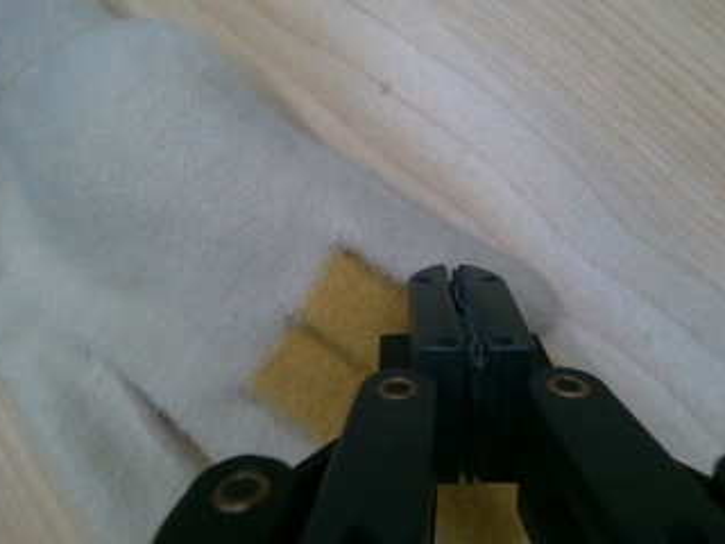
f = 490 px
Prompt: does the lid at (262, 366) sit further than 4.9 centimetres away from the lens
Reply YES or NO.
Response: lid not found

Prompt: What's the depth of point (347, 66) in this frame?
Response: roughly 13.4 centimetres

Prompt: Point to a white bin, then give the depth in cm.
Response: no white bin in this image

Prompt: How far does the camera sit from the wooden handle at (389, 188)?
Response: not in this picture

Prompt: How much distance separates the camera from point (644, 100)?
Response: roughly 12.1 centimetres

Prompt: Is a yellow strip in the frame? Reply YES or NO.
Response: YES

